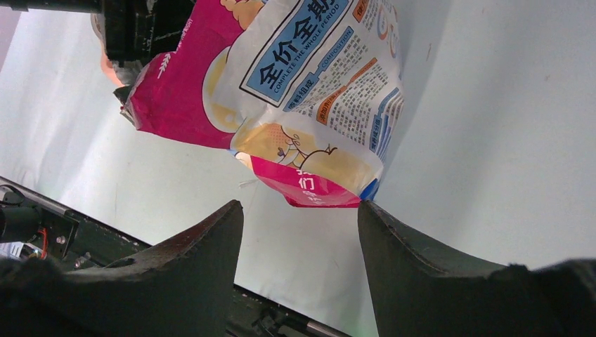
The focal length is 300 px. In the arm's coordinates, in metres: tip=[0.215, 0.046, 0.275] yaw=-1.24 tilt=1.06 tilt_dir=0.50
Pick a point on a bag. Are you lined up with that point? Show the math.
Bag: at (309, 84)
Spot straight below the gripper: (361, 211)
Offset right in the picture: about -0.006 m
Offset up in the picture: about 0.082 m
Picture right, in the arm's axes = (cos(yaw), sin(yaw)) = (cos(-1.24), sin(-1.24)) = (0.325, -0.946)
Picture up, in the arm's axes = (-sin(yaw), cos(yaw)) = (0.946, 0.325)
Move = offset right * picture right + offset up * picture up = -0.006 * (0.325, -0.946) + 0.082 * (0.946, 0.325) = (0.076, 0.032) m
Goal = tip + move = (0.215, 0.046) + (0.076, 0.032) = (0.291, 0.078) m
Distance to move = sqrt(0.076^2 + 0.032^2) = 0.082 m
Lined up (within 0.02 m)? 0.082 >= 0.02, so no
